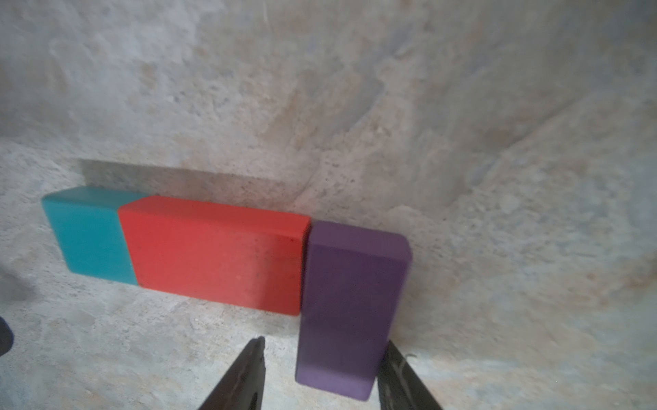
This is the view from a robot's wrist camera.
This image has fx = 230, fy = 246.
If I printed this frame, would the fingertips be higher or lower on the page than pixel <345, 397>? Higher.
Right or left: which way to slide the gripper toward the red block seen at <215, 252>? Left.
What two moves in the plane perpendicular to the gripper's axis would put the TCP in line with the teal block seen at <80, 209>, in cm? Left 7.9 cm, up 5.5 cm.
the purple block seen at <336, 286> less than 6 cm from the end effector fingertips Yes.
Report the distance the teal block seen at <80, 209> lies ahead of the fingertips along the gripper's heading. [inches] 0.2 in.
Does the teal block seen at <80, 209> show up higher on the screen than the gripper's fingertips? Yes.
